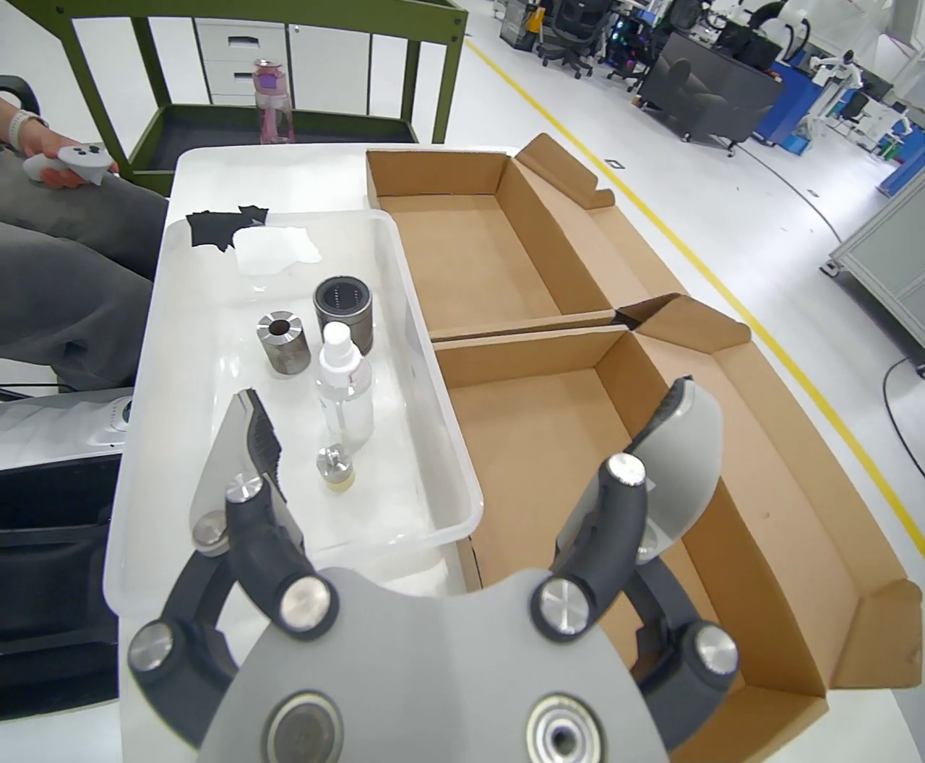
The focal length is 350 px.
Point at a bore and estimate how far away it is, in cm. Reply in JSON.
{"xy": [279, 328], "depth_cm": 31.4}
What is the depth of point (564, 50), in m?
3.379
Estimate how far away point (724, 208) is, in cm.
224.9
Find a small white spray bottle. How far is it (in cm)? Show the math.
Pixel: (343, 384)
Endpoints: (318, 387), (371, 385)
Span in the image = √((371 − 318)² + (387 − 385)²) = 53 px
Physical span ≈ 3.5 cm
Distance = focal length × physical span ÷ span in the image = 350 × 3.5 ÷ 53 = 23.1 cm
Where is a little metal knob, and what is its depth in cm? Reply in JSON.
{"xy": [334, 465], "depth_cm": 25.2}
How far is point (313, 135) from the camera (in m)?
0.930
